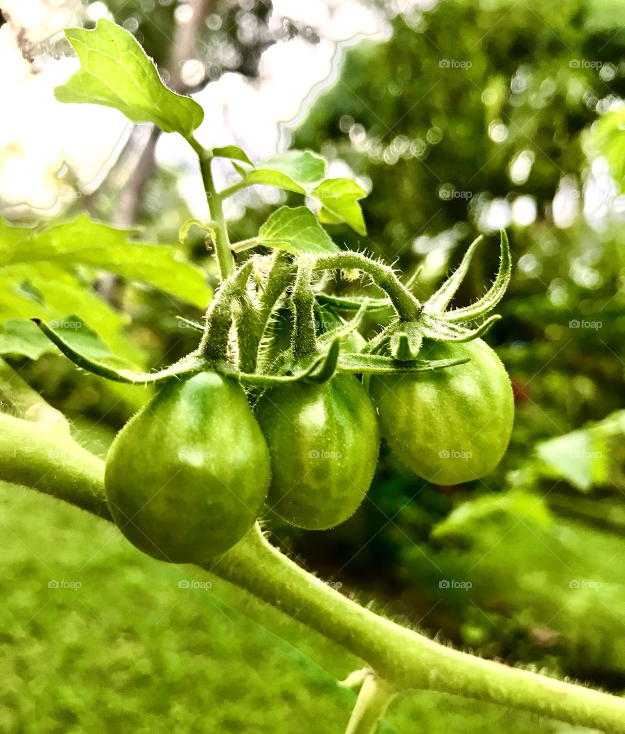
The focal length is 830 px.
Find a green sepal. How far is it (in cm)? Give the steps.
Position in the image: (391, 364)
Edges: (338, 364), (466, 361)
Span in the image = sqrt((466 - 338)^2 + (364 - 361)^2) = 128 px
Actual span ≈ 2.1 cm
Depth = focal length * actual span / span in the image = 830 * 2.1 / 128 = 13.6 cm
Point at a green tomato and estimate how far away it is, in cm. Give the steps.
Position in the image: (188, 470)
Edges: (159, 558), (222, 377)
Span in the image = sqrt((222 - 159)^2 + (558 - 377)^2) = 192 px
Actual span ≈ 3.0 cm
Depth = focal length * actual span / span in the image = 830 * 3.0 / 192 = 13.0 cm
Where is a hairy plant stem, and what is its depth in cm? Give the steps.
Position in the image: (215, 211)
Edges: (194, 138), (230, 274)
Span in the image = sqrt((230 - 194)^2 + (274 - 138)^2) = 141 px
Actual span ≈ 2.8 cm
Depth = focal length * actual span / span in the image = 830 * 2.8 / 141 = 16.5 cm
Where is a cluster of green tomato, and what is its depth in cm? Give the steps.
Position in the image: (296, 447)
Edges: (108, 494), (510, 397)
Span in the image = sqrt((510 - 108)^2 + (494 - 397)^2) = 414 px
Actual span ≈ 6.9 cm
Depth = focal length * actual span / span in the image = 830 * 6.9 / 414 = 13.8 cm
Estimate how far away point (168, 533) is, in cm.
12.8
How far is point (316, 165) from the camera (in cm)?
17.7
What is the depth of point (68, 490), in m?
0.167
